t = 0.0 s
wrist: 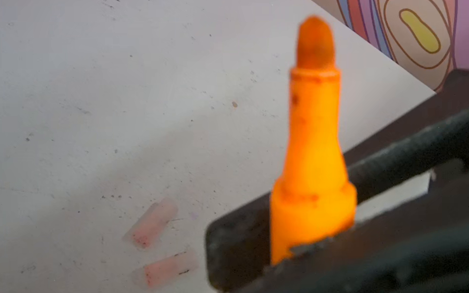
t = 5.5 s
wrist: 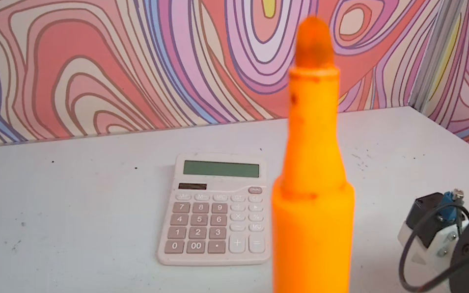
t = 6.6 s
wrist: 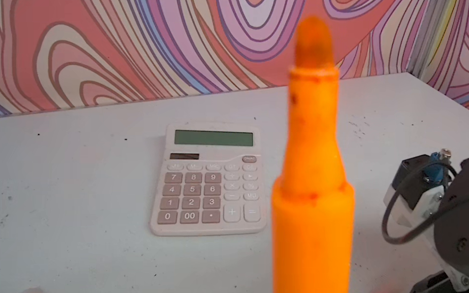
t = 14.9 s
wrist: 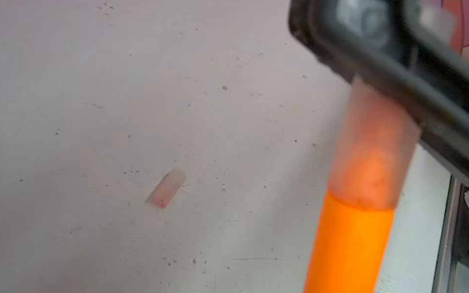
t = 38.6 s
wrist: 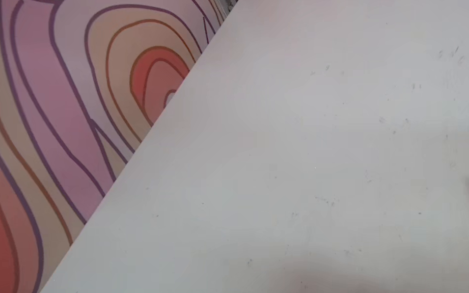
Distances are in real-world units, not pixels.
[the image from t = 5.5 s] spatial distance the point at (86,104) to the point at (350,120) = 19.2 inches.
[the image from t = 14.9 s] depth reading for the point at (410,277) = 12.4 inches.
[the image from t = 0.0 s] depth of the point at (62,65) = 14.3 inches.
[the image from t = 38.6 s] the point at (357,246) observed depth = 6.9 inches.
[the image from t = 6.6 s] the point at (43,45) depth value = 20.8 inches.
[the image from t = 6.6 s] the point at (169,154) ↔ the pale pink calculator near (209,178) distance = 2.4 inches.
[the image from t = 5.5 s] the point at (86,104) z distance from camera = 22.7 inches.
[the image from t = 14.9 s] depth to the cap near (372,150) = 2.2 inches.
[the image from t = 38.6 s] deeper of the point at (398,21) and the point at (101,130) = The point at (101,130).
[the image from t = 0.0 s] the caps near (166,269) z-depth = 10.3 inches.
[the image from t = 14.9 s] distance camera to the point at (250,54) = 19.5 inches.
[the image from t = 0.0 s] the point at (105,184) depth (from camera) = 11.6 inches.
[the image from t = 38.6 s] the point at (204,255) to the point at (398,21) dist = 10.0 inches.
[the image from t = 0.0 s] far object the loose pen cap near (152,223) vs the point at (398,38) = The point at (398,38).
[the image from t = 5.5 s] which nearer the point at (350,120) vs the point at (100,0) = The point at (100,0).
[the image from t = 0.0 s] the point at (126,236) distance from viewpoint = 10.8 inches.
